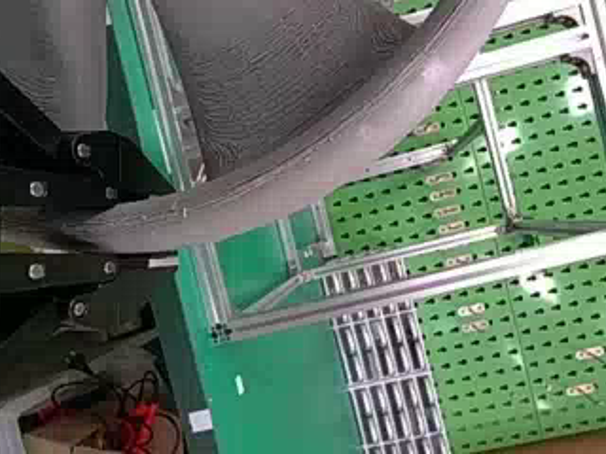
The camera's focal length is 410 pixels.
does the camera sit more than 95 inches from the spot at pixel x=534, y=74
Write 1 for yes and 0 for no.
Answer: 0
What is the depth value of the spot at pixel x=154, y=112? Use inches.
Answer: 17.1 inches.
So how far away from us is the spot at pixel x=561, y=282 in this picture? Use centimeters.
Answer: About 111.6 centimeters from the camera.
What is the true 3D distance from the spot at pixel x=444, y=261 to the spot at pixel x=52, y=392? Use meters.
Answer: About 0.988 meters.
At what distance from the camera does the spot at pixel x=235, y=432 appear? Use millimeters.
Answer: It's 419 millimeters away.
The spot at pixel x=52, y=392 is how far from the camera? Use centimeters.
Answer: Somewhere near 83.4 centimeters.
